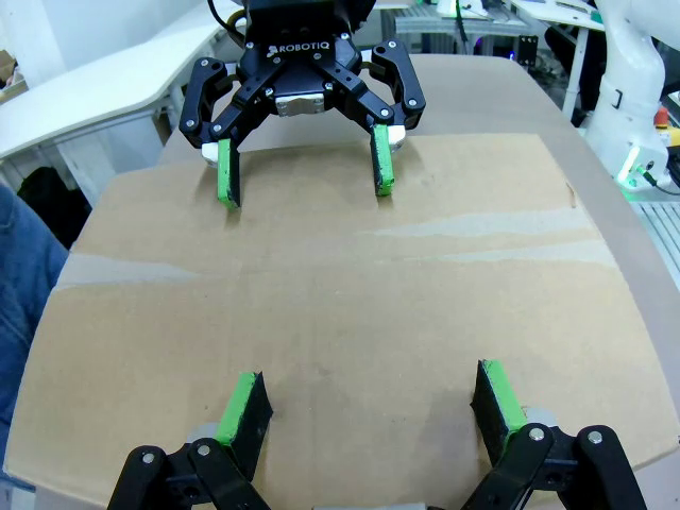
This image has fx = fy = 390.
Measure the straight-line distance from the spot at (98, 339) to the spot at (457, 166).
(A) 0.25 meters
(B) 0.11 meters
A
If you measured from the camera, how much farther would the spot at (68, 174) be than the spot at (191, 340)?
(A) 1.31 meters
(B) 0.42 meters
(C) 0.90 meters
(D) 0.61 meters
A
Please tell me whether the spot at (98, 339) or the spot at (457, 166) is farther from the camera.
(A) the spot at (457, 166)
(B) the spot at (98, 339)
A
Need depth of the spot at (50, 482) from the camera.
(A) 0.12 meters
(B) 0.20 meters
A
